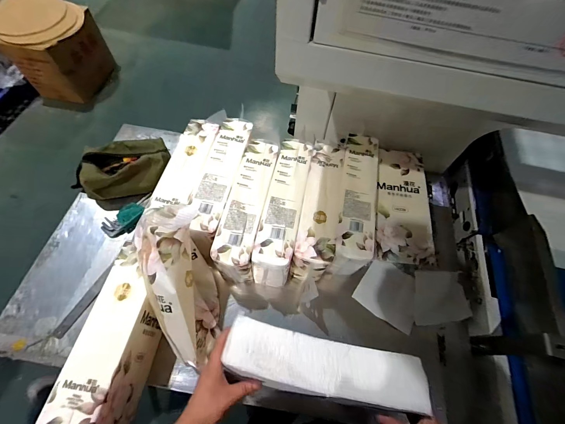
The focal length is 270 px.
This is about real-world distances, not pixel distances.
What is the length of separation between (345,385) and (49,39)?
2451 millimetres

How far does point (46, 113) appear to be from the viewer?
1.939 m

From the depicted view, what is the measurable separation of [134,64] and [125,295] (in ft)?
7.677

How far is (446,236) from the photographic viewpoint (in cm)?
78.5

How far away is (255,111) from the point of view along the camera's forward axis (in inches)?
87.80

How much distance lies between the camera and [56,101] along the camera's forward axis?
2.025m

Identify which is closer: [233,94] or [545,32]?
[545,32]

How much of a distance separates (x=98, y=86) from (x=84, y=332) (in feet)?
7.736

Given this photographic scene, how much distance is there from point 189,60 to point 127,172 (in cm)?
197.9

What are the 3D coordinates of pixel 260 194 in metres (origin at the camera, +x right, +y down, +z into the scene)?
(-0.052, -0.043, 0.650)

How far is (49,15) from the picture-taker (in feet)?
5.755

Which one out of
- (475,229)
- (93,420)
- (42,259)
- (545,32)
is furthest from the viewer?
(475,229)

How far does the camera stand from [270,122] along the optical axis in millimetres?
2242

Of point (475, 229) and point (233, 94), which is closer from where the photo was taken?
point (475, 229)

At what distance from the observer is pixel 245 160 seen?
0.692 meters

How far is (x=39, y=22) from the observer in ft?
5.708

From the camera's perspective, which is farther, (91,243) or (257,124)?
(257,124)

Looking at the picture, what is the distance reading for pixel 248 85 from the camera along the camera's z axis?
2.306m

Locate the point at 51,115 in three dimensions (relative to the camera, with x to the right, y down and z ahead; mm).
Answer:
(-1672, -702, 1936)

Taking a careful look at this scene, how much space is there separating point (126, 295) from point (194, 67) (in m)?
2.320

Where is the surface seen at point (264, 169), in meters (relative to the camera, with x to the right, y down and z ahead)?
(-0.046, -0.109, 0.681)

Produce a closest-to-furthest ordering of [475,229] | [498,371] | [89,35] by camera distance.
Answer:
[498,371], [475,229], [89,35]

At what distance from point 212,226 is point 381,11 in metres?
0.482
